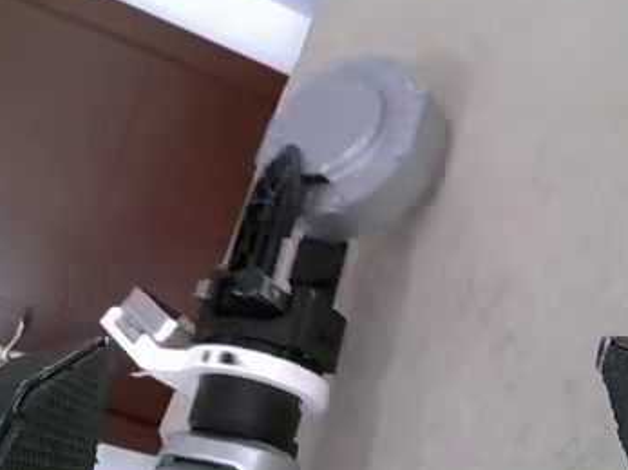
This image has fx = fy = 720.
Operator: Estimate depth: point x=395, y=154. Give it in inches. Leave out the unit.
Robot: 11.5
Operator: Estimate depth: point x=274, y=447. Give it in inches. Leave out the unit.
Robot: 10.4
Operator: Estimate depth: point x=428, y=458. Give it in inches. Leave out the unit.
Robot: 10.0
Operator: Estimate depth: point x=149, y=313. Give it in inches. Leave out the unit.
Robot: 11.6
